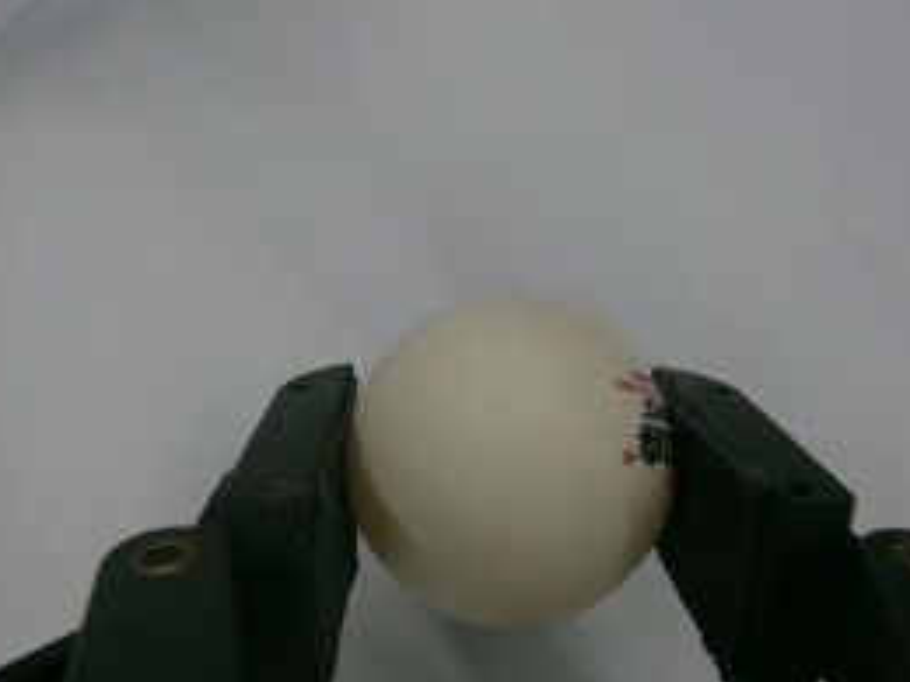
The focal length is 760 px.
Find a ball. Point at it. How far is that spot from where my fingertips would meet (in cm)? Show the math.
Where the fingertips would meet: at (499, 428), depth: about 11.2 cm
Ball: at (505, 456), depth: about 7.7 cm
Ahead = object depth - fingertip depth = 7.7 - 11.2 = -3.5 cm
Right of the fingertips: about -0.2 cm
Down from the fingertips: about 0.1 cm
Distance = sqrt(ahead^2 + right^2 + down^2) = sqrt((-3.5)^2 + (-0.2)^2 + 0.1^2) = 3.5 cm
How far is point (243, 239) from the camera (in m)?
0.16
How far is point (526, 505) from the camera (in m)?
0.08
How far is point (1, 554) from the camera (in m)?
0.13
